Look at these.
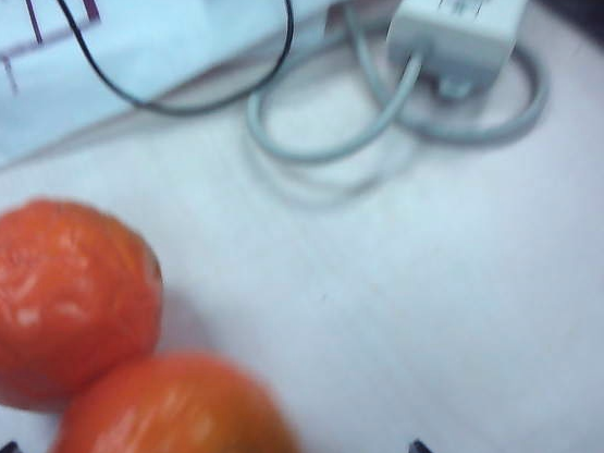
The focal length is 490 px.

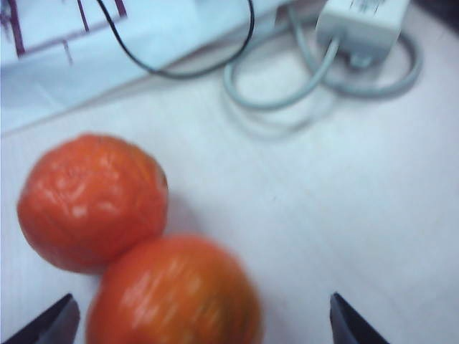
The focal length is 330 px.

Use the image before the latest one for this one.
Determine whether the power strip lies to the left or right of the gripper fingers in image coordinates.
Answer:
right
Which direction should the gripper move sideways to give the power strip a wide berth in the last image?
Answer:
left
